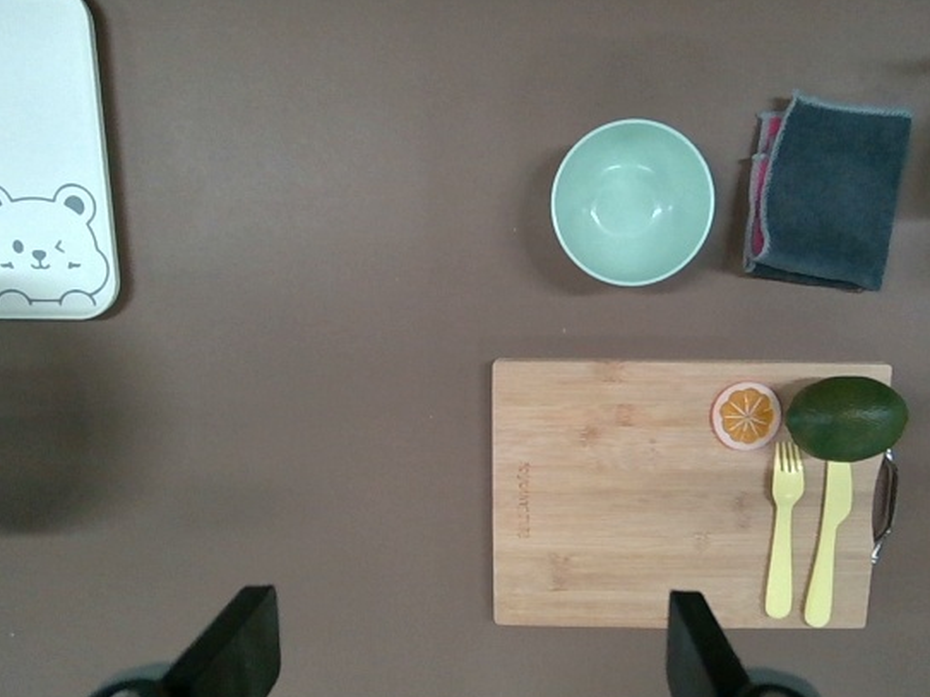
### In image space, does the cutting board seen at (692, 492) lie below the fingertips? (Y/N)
N

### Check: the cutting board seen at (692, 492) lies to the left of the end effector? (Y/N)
N

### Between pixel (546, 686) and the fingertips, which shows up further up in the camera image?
the fingertips

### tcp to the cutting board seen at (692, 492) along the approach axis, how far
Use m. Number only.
0.391

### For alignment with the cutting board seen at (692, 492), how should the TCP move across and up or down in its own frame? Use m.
right by 0.159, then down by 0.094

